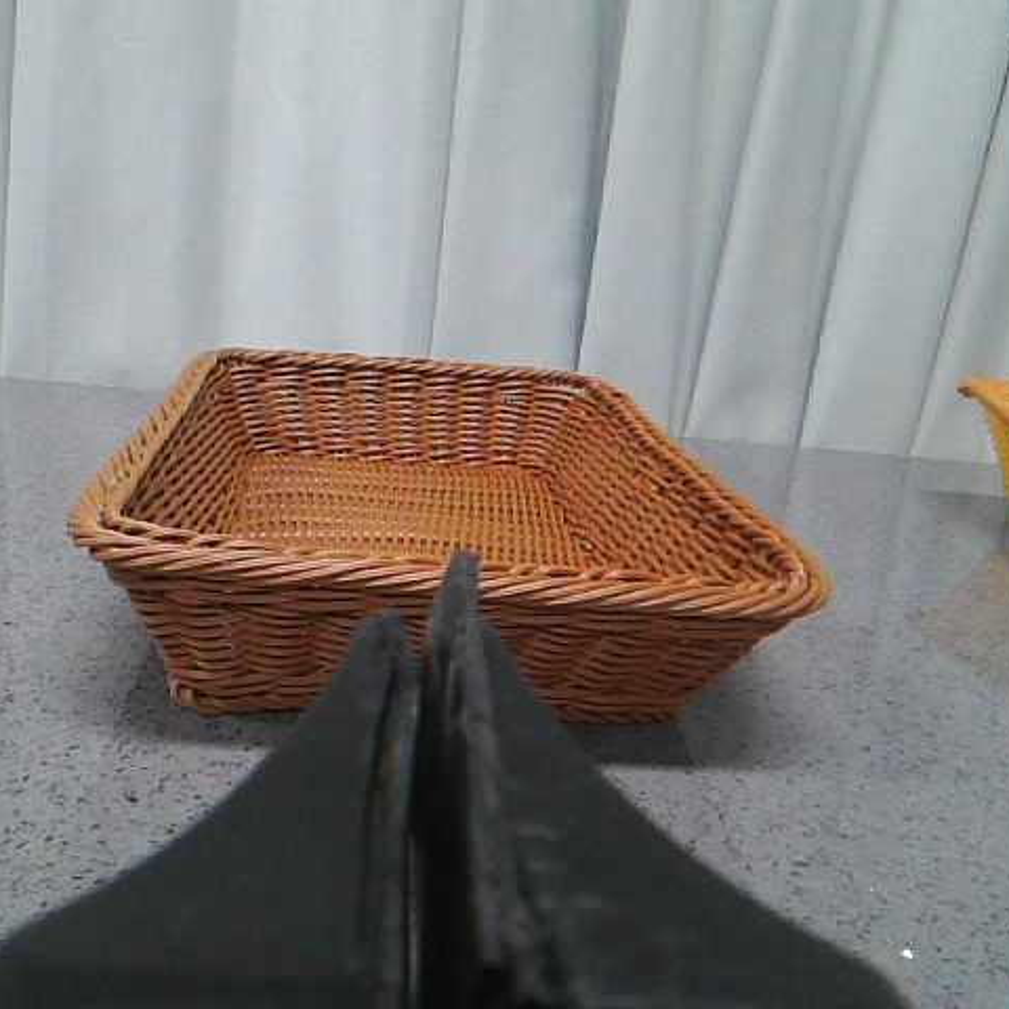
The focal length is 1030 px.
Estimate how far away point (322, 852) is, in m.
0.07
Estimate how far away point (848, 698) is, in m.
0.40
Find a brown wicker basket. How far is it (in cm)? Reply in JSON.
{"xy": [457, 526], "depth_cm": 51.2}
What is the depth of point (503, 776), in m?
0.08
